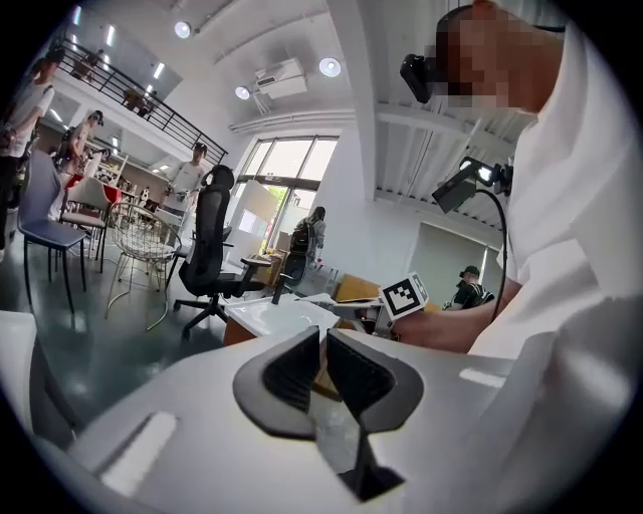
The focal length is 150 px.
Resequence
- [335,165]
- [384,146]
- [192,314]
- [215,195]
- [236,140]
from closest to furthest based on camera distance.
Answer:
[215,195] → [192,314] → [384,146] → [335,165] → [236,140]

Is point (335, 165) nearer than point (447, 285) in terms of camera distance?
No

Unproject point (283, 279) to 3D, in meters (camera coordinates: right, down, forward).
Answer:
(-0.215, 0.138, 0.846)

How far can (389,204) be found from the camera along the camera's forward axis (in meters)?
3.085

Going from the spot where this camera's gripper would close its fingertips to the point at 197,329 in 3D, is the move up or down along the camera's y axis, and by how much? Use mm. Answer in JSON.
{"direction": "down", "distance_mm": 541}

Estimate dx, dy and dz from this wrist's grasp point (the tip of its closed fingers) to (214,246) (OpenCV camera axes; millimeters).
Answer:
(-651, -108, 694)

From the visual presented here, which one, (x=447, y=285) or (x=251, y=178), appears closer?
(x=447, y=285)

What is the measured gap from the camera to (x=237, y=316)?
55.3 centimetres

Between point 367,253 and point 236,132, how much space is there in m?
6.717

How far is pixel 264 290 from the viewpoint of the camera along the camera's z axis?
2507mm

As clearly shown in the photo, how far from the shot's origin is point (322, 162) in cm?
394.4

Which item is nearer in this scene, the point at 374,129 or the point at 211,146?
the point at 374,129

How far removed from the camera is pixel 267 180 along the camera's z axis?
438.5 centimetres

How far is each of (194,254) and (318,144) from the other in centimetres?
484.0

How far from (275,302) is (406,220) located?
313.6 centimetres

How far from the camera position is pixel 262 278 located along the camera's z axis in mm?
2836

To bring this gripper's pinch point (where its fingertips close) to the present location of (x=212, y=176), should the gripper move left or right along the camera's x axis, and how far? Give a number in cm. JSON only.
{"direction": "left", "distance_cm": 70.9}

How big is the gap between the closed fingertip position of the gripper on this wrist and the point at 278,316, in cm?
69.5

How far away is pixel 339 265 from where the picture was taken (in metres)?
3.208

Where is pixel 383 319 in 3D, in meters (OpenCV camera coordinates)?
(0.113, 0.117, 0.253)

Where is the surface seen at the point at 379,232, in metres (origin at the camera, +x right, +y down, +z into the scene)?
(1.225, -0.491, 3.076)

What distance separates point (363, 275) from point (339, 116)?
425.8 cm

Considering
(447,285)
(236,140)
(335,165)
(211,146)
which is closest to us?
(447,285)

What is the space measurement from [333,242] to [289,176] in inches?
101.19

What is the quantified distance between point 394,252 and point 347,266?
102.7 centimetres

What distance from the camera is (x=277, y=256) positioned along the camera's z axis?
301.9cm

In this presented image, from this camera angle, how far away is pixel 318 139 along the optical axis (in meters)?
4.118
